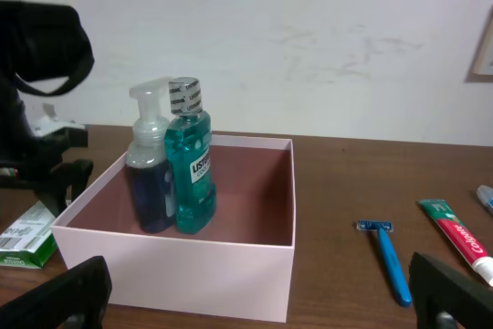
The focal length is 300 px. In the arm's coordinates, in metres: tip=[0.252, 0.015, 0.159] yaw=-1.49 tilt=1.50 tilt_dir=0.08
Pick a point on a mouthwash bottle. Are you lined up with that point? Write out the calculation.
Mouthwash bottle: at (191, 164)
Where the gripper would land if lowered straight down: below the image
Offset right in the image ≈ -0.065 m
Offset up in the image ≈ 0.207 m
Image right, in the arm's axes = (cos(yaw), sin(yaw)) = (cos(-1.49), sin(-1.49)) = (0.081, -0.997)
Image up, in the arm's axes = (-sin(yaw), cos(yaw)) = (0.997, 0.081)
Move = offset right × image right + offset up × image up = -0.065 × (0.081, -0.997) + 0.207 × (0.997, 0.081) = (0.201, 0.082) m
New position = tip + move = (0.252, 0.015) + (0.201, 0.082) = (0.453, 0.097) m
Distance to move = √(0.201² + 0.082²) = 0.217 m
Lined up (within 0.02 m)? 0.217 ≥ 0.02, so no
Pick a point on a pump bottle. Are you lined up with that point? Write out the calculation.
Pump bottle: at (150, 164)
Where the gripper would land if lowered straight down: below the image
Offset right in the image ≈ -0.108 m
Offset up in the image ≈ 0.206 m
Image right, in the arm's axes = (cos(yaw), sin(yaw)) = (cos(-1.49), sin(-1.49)) = (0.081, -0.997)
Image up, in the arm's axes = (-sin(yaw), cos(yaw)) = (0.997, 0.081)
Move = offset right × image right + offset up × image up = -0.108 × (0.081, -0.997) + 0.206 × (0.997, 0.081) = (0.197, 0.124) m
New position = tip + move = (0.252, 0.015) + (0.197, 0.124) = (0.449, 0.139) m
Distance to move = √(0.197² + 0.124²) = 0.233 m
Lined up (within 0.02 m)? 0.233 ≥ 0.02, so no
